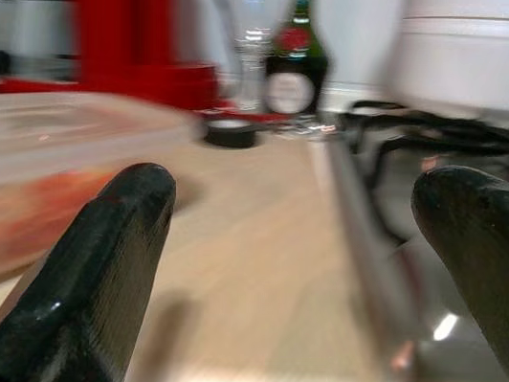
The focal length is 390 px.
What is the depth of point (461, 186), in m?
0.083
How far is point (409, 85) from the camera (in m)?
0.426
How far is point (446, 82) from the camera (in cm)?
39.2
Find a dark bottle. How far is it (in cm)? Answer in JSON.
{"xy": [298, 61], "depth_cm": 50.9}
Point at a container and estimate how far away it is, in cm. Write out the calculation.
Location: (499, 73)
Endpoints: (479, 119), (484, 20)
Span in pixels = √((484 - 479)² + (119 - 20)²) = 99 px
Real span ≈ 9.4 cm
Distance from the camera = focal length × real span / span in pixels = 390 × 9.4 / 99 = 37.0 cm
